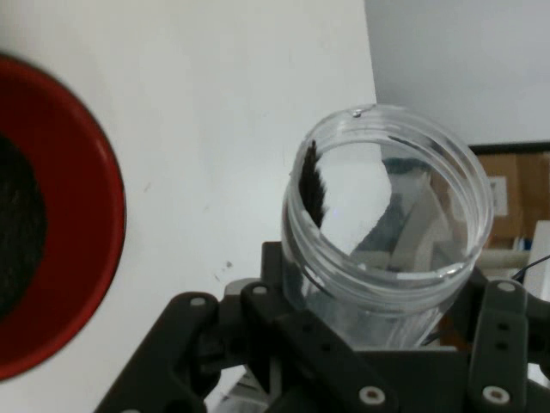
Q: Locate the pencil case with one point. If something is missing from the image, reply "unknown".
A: unknown
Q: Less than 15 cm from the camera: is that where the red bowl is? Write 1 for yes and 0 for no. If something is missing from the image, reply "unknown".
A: 0
